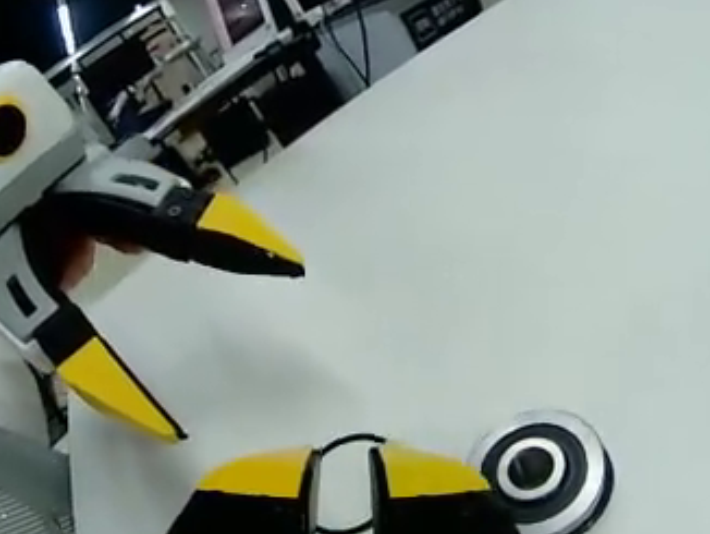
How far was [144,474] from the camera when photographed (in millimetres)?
211

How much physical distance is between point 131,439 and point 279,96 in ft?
8.146

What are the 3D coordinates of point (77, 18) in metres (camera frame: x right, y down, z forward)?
(-2.860, -2.538, 3.632)

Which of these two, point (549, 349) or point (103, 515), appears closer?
point (549, 349)

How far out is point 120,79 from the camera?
285.0cm

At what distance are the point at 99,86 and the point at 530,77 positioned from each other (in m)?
3.341

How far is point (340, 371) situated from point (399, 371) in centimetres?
3.1

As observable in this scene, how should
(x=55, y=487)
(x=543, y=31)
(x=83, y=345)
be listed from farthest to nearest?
(x=543, y=31)
(x=55, y=487)
(x=83, y=345)

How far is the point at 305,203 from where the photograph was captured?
0.385 meters

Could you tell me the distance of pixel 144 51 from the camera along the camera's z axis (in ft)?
9.436

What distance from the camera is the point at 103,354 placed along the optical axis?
145 mm

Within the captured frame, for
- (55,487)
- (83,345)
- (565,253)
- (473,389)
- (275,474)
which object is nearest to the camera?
(275,474)

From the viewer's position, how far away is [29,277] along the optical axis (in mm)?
159

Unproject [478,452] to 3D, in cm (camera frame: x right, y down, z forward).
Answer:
(3.7, 5.5, 12.6)

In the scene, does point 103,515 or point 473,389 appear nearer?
point 473,389

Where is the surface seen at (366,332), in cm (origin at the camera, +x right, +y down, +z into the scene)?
(0.6, 3.2, 22.2)

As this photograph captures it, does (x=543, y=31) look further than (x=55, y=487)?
Yes

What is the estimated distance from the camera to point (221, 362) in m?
0.261

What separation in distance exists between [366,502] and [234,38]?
2.636 feet

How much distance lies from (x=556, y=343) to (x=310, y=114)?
238.4cm

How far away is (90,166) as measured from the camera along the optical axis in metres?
0.198

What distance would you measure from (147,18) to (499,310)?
546.5cm

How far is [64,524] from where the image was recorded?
211 millimetres
